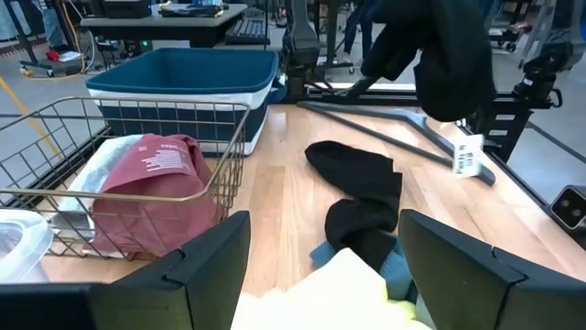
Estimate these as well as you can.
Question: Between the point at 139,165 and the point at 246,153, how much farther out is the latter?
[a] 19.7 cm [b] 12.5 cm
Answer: [a] 19.7 cm

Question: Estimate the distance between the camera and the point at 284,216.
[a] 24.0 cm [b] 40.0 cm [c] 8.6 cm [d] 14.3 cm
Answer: [b] 40.0 cm

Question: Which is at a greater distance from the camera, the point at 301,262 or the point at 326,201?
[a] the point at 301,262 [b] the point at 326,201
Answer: [b] the point at 326,201

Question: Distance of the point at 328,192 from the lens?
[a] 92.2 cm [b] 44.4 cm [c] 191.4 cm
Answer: [b] 44.4 cm

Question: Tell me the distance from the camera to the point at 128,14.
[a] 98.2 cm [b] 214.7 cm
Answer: [a] 98.2 cm

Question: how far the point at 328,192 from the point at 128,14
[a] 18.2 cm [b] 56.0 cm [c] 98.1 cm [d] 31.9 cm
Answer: [c] 98.1 cm

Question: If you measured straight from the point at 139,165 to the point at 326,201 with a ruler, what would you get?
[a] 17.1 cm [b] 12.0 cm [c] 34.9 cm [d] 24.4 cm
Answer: [d] 24.4 cm

